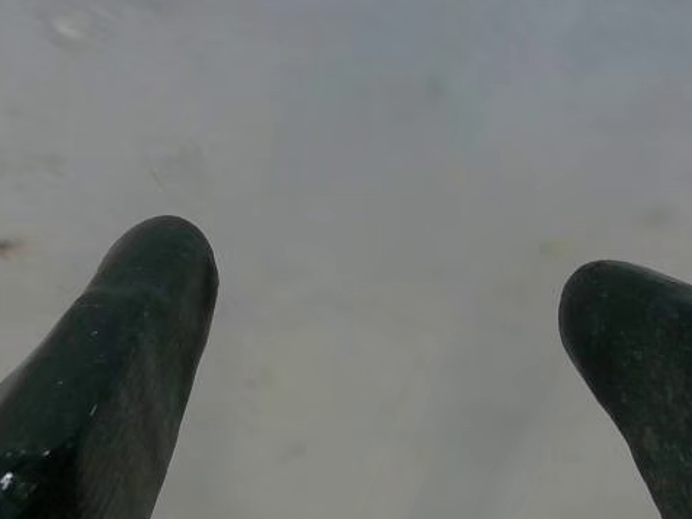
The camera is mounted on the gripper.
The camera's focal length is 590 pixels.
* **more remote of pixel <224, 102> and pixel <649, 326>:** pixel <224, 102>
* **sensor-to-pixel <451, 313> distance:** 0.426 m
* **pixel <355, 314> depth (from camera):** 0.413 m
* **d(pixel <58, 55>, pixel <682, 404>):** 0.301 m
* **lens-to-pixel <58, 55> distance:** 0.285 m
